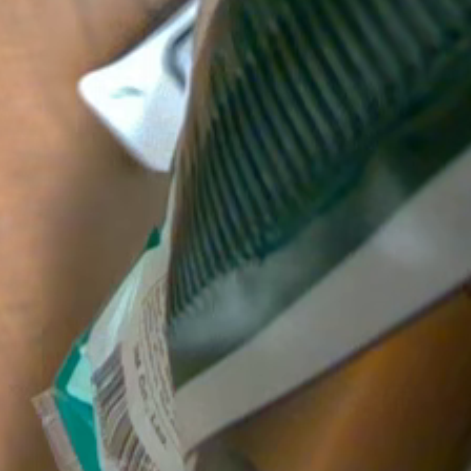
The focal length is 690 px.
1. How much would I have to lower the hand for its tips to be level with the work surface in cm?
33.9
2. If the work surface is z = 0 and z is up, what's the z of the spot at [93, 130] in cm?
0.0
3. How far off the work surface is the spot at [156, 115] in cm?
4.7
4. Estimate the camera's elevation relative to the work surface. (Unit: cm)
40.1
